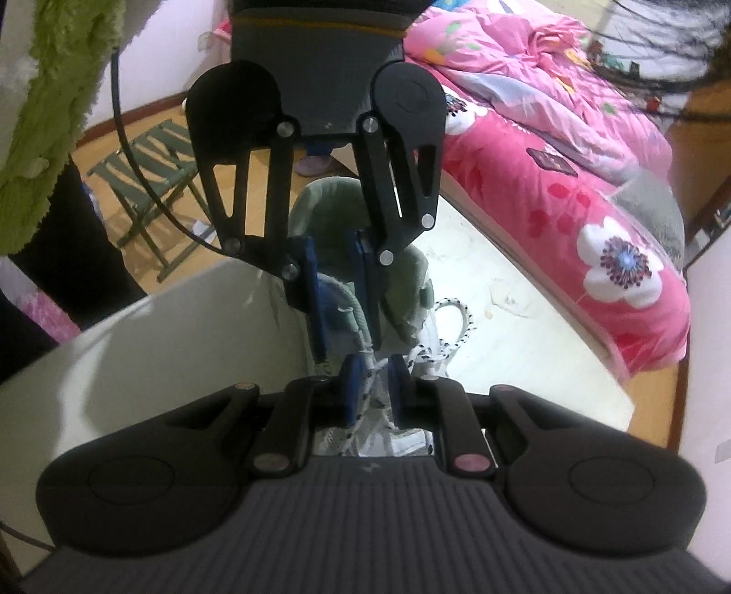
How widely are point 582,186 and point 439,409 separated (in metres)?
0.869

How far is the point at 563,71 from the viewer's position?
2.893 ft

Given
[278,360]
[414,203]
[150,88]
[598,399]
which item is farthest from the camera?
[150,88]

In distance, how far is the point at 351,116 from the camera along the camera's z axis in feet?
0.519

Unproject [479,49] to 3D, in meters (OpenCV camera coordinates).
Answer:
(0.350, -0.757, 0.860)

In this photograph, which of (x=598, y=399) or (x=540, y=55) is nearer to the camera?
(x=598, y=399)

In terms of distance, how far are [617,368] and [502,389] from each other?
2.578ft

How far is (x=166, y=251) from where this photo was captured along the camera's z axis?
98.3 centimetres

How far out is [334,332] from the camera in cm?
18.0

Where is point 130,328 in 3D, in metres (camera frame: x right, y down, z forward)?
(-0.205, 0.037, 0.237)

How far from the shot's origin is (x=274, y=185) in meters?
0.156

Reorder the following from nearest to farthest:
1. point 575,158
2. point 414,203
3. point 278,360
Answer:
point 414,203 → point 278,360 → point 575,158

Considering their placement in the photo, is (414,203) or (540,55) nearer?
(414,203)

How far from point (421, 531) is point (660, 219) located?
1.038 metres

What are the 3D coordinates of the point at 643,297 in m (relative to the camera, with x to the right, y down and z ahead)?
(0.624, 0.027, 0.594)

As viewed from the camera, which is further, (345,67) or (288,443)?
(345,67)

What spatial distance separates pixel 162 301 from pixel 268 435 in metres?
0.250

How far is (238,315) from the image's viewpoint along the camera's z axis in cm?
26.8

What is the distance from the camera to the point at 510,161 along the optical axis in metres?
0.723

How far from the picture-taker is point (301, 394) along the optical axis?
86 millimetres

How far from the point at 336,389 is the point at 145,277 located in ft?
3.548

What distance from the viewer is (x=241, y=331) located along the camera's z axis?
0.261 metres

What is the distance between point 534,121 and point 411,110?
0.883 meters
